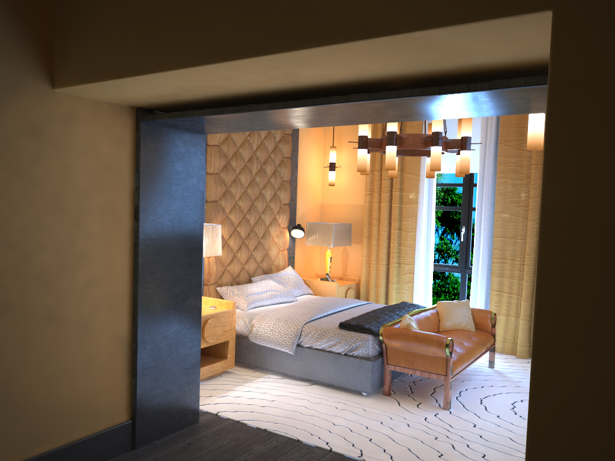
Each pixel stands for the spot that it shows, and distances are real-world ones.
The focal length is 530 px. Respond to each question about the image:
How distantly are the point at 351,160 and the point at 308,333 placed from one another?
10.5 ft

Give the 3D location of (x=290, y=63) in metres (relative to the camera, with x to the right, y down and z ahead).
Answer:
(-0.07, -0.74, 2.21)

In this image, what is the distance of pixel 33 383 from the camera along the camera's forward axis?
2894 millimetres

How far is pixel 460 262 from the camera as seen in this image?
6.80 metres

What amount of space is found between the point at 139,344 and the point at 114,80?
167 cm

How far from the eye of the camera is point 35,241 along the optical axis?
285 cm

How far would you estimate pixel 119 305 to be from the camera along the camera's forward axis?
3.33 m

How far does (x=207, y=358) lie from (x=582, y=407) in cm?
396

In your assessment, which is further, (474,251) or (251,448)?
(474,251)

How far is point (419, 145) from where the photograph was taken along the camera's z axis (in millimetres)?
4536

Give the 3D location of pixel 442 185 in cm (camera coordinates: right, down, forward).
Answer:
(174, -72, 689)

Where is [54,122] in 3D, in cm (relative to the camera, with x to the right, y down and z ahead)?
(-138, -65, 290)

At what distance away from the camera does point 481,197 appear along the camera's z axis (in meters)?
6.30

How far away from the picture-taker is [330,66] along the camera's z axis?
2.24m

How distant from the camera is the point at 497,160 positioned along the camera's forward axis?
6216mm

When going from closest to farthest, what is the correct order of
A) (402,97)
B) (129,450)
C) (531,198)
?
(402,97), (129,450), (531,198)

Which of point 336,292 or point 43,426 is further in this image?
point 336,292

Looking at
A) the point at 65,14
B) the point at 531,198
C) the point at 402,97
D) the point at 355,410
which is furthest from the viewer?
the point at 531,198

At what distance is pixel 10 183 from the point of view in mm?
2722

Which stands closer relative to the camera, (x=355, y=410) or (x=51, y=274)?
(x=51, y=274)

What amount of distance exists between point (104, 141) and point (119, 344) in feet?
4.14

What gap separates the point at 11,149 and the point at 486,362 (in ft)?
16.2

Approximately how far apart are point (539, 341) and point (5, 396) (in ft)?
8.53
